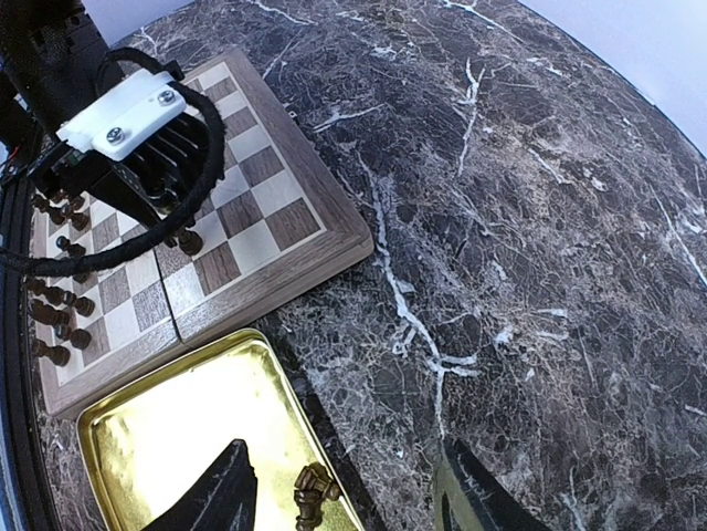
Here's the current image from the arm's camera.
1. How far from the camera would you say the tray @ (166, 443) is?
around 22.3 cm
2. From where the camera stands, is the spot at pixel (147, 84) or the spot at pixel (599, 63) closer?
the spot at pixel (147, 84)
3. From where this photo was taken, how far away is the spot at pixel (641, 241)?
around 24.1 cm
4. Is the distance from the camera to the spot at pixel (422, 166) smaller than the distance from the camera to the spot at pixel (396, 491)? Write 1 for yes and 0 for no.
0
5. Camera distance of the spot at pixel (310, 439)?
around 21.7 cm
6. How far does the camera sit from the spot at pixel (370, 487)?
around 20.2 cm
